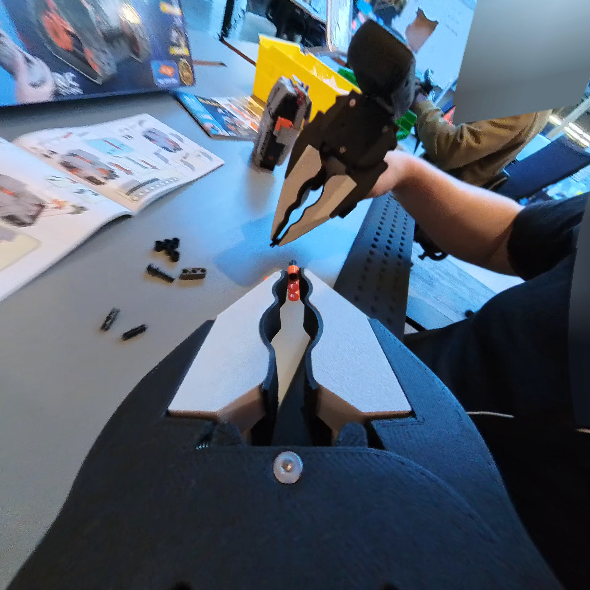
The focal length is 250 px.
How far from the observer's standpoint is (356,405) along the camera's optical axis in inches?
2.57

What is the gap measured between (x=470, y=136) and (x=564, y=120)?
485.5 cm

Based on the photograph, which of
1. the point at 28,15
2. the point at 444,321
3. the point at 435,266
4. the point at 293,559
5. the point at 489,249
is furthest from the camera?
the point at 435,266

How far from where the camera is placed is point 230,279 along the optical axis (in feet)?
0.835

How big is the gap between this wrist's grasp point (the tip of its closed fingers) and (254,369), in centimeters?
8.6

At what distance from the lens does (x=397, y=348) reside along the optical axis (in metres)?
0.083

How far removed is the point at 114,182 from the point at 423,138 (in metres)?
1.252

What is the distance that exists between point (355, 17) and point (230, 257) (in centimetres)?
532.0

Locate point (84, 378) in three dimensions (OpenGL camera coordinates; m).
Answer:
(-0.135, -0.054, -0.160)

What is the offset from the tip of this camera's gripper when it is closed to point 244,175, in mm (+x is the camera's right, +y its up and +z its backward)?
(-77, 169, -227)

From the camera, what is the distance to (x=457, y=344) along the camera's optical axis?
25.9 cm

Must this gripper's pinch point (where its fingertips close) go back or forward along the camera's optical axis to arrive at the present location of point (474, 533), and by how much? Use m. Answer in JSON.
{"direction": "back", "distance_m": 0.111}

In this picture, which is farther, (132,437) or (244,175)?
(244,175)

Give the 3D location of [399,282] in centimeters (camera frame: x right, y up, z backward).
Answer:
(14.7, 1.8, -35.0)

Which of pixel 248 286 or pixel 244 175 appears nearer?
pixel 248 286

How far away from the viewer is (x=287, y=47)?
62.3 centimetres

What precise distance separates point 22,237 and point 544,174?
1.570 meters

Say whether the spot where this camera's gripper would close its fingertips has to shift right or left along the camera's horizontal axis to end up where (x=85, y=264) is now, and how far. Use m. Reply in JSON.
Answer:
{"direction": "left", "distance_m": 0.170}

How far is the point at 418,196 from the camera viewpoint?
1.104ft

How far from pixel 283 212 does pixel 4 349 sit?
23.3cm

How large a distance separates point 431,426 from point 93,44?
1.532 ft

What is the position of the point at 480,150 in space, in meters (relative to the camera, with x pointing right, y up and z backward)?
(0.706, 0.549, -0.941)

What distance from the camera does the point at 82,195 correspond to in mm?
220

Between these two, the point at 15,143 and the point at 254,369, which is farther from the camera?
the point at 15,143

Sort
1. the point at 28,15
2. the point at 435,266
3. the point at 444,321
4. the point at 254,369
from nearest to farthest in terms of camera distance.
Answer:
the point at 254,369, the point at 28,15, the point at 444,321, the point at 435,266

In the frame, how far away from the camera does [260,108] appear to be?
56.5 cm

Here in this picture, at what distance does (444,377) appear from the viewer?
235mm
